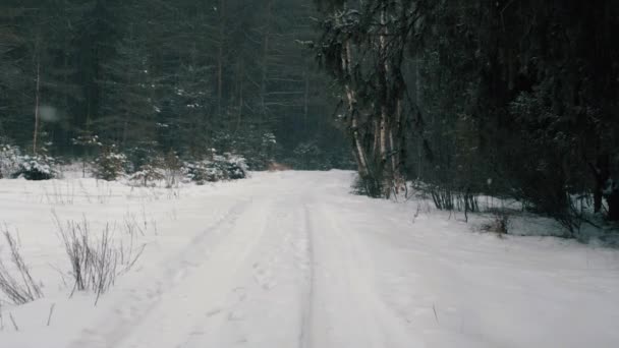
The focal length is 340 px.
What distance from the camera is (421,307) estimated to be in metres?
2.89

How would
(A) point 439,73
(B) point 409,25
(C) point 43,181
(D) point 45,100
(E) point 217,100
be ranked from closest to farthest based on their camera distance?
(B) point 409,25
(A) point 439,73
(C) point 43,181
(D) point 45,100
(E) point 217,100

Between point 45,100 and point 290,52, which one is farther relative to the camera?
point 290,52

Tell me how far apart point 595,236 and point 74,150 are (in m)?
31.7

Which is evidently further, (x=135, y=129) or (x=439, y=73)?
(x=135, y=129)

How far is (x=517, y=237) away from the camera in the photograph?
570cm

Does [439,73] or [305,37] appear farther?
[305,37]

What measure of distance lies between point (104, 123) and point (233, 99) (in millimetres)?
10013

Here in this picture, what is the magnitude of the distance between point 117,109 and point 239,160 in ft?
31.9

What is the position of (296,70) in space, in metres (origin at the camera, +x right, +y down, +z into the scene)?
(-1.26, -10.25, 33.62)

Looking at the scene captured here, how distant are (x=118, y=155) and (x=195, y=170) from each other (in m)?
3.52

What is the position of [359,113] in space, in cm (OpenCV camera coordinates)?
(75, -91, 508)

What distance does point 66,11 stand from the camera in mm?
25219

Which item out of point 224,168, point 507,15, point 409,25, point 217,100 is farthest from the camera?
point 217,100

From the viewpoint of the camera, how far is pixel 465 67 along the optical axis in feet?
17.6

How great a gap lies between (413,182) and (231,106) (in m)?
20.8

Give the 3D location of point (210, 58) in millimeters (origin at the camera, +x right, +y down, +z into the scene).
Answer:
(-8794, -10238, 30031)

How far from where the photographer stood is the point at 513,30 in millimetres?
3412

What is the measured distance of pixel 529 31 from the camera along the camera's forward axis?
327 centimetres

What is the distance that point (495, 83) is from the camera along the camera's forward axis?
4.80 metres

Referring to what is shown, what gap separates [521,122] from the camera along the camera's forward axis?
5262mm

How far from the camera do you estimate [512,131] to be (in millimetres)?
5379

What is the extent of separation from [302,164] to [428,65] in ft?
87.9
